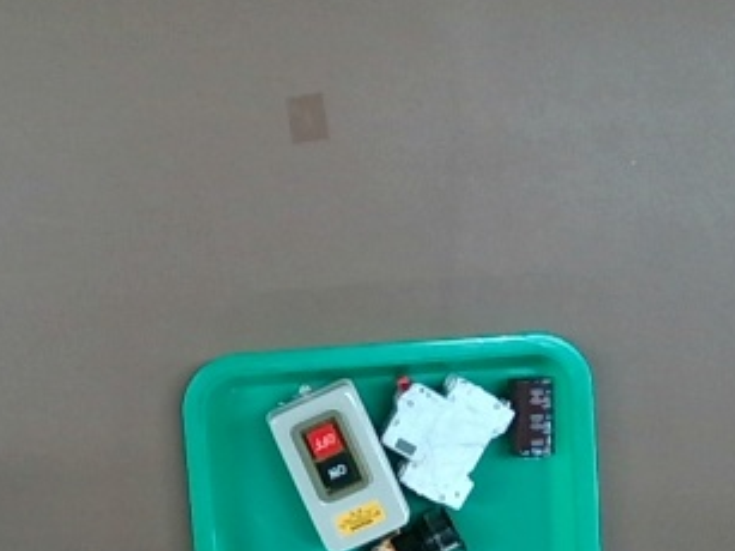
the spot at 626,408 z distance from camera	24.8 inches
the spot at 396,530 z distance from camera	23.3 inches
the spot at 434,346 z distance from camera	23.8 inches
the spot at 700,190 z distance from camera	25.0 inches
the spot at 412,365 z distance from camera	23.9 inches
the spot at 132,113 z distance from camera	23.9 inches
